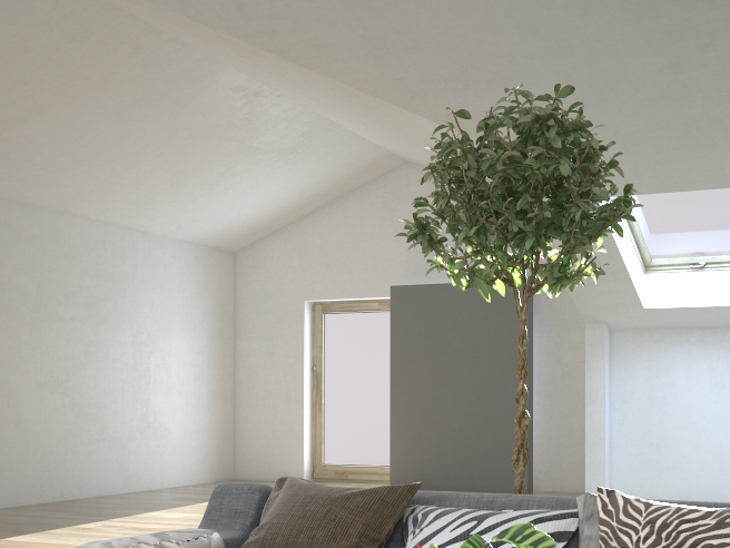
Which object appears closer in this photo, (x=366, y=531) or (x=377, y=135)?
(x=366, y=531)

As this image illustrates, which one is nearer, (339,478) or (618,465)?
(618,465)

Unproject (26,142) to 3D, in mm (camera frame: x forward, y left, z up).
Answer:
(8632, 2741, 1045)

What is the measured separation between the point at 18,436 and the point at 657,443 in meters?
5.88

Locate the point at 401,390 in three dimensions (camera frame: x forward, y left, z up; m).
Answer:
(10.85, -0.39, -1.28)

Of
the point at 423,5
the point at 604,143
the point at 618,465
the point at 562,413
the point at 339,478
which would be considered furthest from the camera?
the point at 339,478

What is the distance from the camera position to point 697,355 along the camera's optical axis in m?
8.89

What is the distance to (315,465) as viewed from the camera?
11.8 meters

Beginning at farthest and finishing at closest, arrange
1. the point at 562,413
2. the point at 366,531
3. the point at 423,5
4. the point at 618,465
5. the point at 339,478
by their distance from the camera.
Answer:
the point at 339,478
the point at 562,413
the point at 618,465
the point at 423,5
the point at 366,531

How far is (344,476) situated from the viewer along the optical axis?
11.6m

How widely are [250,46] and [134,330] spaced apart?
4.85 meters

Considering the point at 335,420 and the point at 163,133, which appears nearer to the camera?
the point at 163,133

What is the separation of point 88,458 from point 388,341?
11.7 ft

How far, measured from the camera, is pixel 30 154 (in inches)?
348

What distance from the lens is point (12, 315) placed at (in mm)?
9356

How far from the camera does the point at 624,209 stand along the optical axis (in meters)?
3.11

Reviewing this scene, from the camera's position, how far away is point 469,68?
6.38 meters

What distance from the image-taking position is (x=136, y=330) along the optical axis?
10.8 meters

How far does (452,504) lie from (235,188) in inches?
320

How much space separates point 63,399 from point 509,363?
4.43 m

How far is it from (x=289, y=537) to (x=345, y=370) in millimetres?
8963

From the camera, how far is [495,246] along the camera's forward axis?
3237 millimetres

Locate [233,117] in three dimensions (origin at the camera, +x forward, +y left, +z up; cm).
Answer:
(930, 116, 138)
